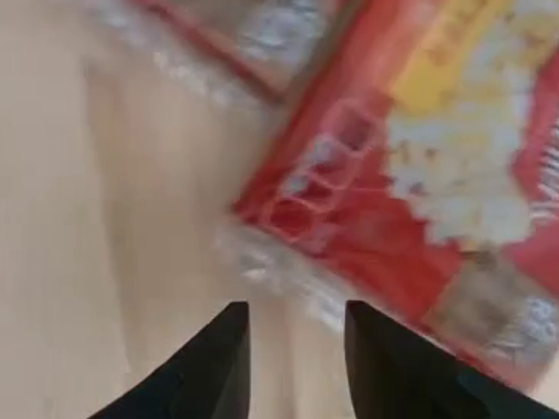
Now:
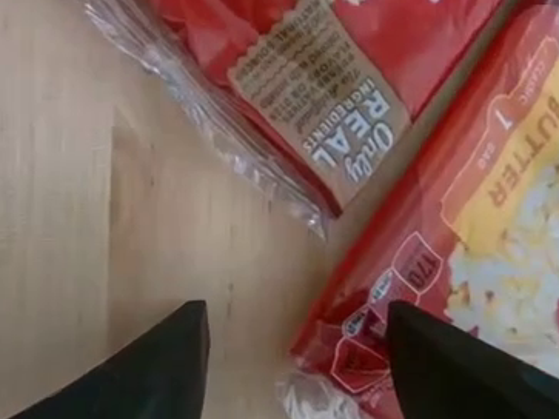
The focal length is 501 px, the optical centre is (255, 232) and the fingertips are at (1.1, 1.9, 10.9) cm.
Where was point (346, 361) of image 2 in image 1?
[283, 214]
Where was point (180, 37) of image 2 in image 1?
out of view
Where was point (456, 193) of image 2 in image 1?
[390, 58]
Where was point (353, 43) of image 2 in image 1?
out of view
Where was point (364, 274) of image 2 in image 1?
[300, 142]
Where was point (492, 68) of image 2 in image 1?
out of view
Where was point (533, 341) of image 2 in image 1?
[481, 192]
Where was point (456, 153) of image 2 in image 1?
[389, 20]
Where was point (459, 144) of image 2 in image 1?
[393, 10]
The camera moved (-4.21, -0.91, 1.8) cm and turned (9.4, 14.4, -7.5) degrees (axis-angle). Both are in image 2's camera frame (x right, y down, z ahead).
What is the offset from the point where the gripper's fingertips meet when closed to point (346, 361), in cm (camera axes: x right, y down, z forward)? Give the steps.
Same point in image 1: (283, 214)
Lens distortion: small
With the camera's turn undone = (283, 214) rotated by (-9.4, -14.4, 7.5) degrees = (152, 293)
Shift in x = 152 - 346 = -194 px
Pixels from centre = 152 - 255 = -103 px
Depth = (focal length × move right - pixels from centre × move ahead) / shift = (501 × (-4.21) - (-103) × 1.8) / (-194) = (-2109.21 - (-185.4)) / (-194) = -1923.81 / (-194) = 9.9 cm
Right of the camera = (x - centre x) × depth / focal length = (346 - 255) × 9.9 / 501 = 1.8 cm
Down from the camera = (y - centre y) × depth / focal length = (361 - 232) × 9.9 / 501 = 2.5 cm
Offset = (right, down, depth) - fingertips = (1.8, 2.5, 9.9) - (1.1, 1.9, 10.9) = (0.7, 0.6, -1.0) cm
Would closing now pinch that exact spot? yes
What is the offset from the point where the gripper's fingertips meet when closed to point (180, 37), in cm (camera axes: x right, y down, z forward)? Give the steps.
Same point in image 1: out of view, so can't triangulate
Depth by eye ≈ 9.8 cm
Right of the camera = (x - centre x) × depth / focal length = (180 - 255) × 9.8 / 501 = -1.5 cm
Down from the camera = (y - centre y) × depth / focal length = (37 - 232) × 9.8 / 501 = -3.8 cm
Offset = (right, down, depth) - fingertips = (-1.5, -3.8, 9.8) - (1.1, 1.9, 10.9) = (-2.6, -5.7, -1.1) cm
Would closing now pinch that exact spot? no
